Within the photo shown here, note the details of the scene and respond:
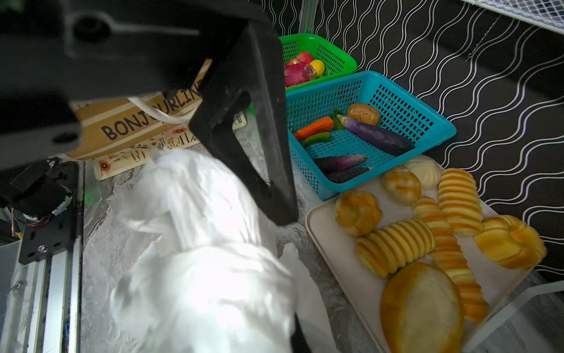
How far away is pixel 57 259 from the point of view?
334mm

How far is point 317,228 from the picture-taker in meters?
0.385

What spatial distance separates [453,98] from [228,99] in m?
0.541

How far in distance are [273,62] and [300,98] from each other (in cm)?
42.7

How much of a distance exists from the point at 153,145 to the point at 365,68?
2.005 feet

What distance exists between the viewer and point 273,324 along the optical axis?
5.1cm

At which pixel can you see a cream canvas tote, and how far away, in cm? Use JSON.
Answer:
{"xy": [128, 128], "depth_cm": 37.1}

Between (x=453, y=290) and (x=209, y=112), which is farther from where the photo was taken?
(x=453, y=290)

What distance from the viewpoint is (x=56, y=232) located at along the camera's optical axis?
0.349 m

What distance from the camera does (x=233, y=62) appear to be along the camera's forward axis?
3.31 inches

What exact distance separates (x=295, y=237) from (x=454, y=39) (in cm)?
48.8

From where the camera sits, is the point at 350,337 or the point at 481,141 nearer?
the point at 350,337

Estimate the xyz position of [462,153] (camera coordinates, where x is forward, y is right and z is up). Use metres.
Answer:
(0.437, 0.424, 0.037)

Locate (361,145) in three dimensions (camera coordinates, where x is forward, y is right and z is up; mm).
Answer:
(523, 239, 65)

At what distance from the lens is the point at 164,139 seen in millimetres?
463

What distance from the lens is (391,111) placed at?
1.726 ft

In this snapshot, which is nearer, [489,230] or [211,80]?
[211,80]

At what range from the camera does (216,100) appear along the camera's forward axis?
0.319ft
